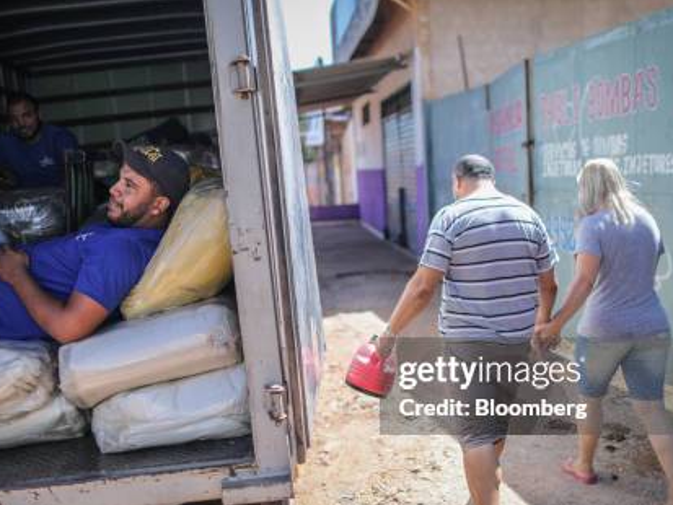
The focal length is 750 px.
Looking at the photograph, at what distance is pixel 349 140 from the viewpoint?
24.2m

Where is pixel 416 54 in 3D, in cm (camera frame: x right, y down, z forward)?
(113, -283, 1086)

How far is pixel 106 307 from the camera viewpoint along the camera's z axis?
264cm

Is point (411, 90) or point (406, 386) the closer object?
point (406, 386)

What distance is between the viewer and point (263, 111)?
7.74 feet

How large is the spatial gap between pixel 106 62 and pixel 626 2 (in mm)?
8263

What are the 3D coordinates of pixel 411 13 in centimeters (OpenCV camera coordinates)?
(107, -343, 1095)

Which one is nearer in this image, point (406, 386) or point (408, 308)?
point (408, 308)

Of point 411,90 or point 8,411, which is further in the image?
point 411,90

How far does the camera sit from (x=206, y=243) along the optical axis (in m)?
2.65

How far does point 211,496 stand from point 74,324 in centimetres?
80

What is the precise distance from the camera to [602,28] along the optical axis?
37.0 ft

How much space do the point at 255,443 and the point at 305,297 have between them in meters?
0.78

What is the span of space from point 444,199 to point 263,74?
338 inches

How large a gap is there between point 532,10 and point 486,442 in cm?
918

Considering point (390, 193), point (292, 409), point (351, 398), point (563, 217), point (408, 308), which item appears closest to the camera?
point (292, 409)

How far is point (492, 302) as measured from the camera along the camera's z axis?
10.6 feet

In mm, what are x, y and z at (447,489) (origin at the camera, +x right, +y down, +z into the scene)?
(592, 1271, 4008)

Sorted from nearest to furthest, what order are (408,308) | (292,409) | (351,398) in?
(292,409) → (408,308) → (351,398)

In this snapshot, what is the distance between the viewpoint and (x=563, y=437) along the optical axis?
15.3 ft

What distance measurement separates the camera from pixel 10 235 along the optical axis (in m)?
3.72

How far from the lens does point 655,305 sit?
11.8 feet

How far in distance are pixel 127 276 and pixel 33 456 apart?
712 millimetres
